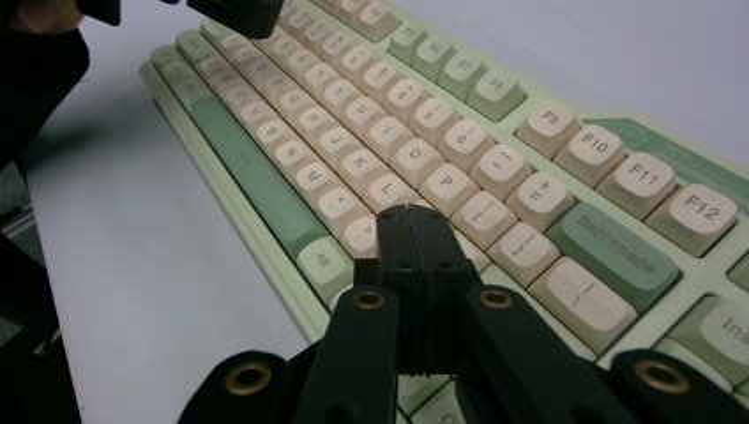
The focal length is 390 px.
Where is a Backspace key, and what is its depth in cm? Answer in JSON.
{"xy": [613, 244], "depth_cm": 12.2}
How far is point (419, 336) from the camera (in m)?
0.075
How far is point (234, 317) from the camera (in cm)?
16.9
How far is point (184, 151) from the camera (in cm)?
23.3
